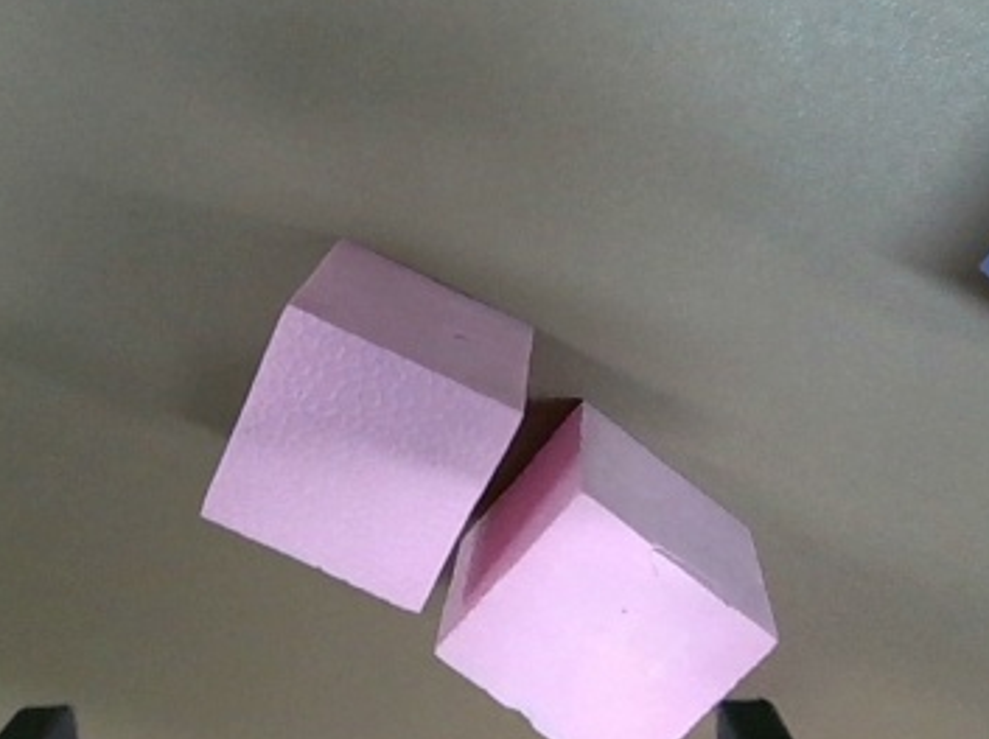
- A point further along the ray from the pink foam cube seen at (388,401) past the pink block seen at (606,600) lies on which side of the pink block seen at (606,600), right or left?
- right
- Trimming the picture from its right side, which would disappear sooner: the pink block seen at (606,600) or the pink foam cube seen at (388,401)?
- the pink block
